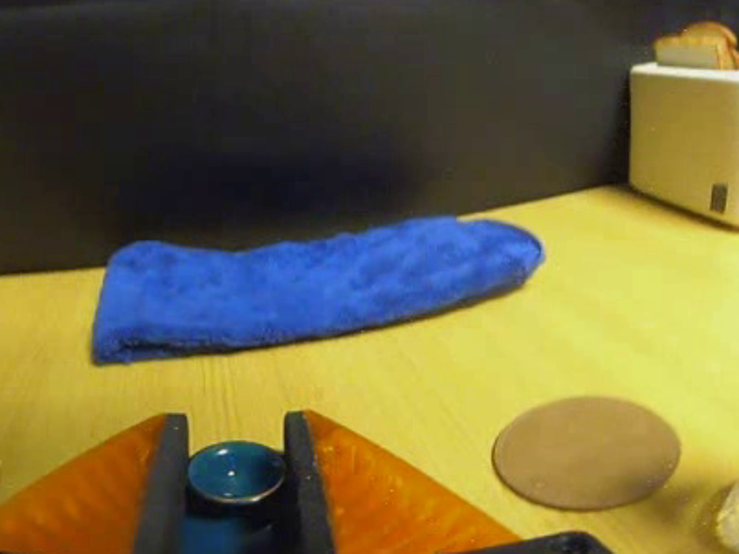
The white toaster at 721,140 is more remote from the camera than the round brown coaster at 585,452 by 21cm.
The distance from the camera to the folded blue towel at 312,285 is 47cm.
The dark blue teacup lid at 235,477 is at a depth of 13cm.
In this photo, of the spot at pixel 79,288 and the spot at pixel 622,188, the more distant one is the spot at pixel 622,188.
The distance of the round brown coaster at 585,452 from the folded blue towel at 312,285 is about 26cm.
